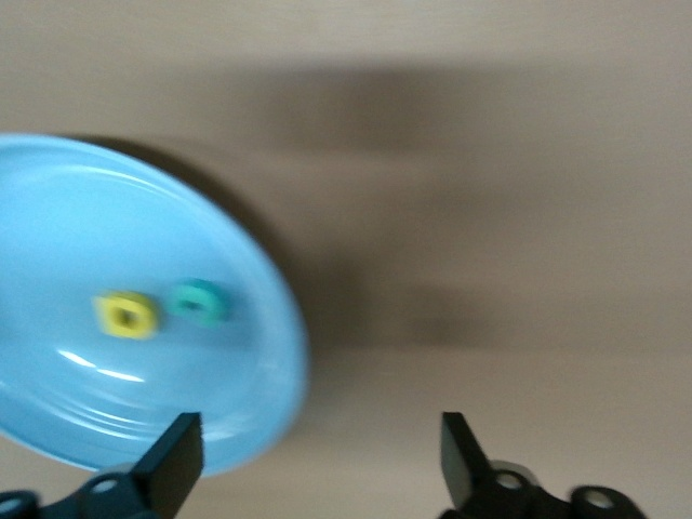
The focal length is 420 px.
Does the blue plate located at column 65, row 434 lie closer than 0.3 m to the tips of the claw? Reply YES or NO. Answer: YES
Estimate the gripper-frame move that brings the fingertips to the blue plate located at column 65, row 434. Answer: 0.156 m to the left, 0.044 m down, 0.075 m forward
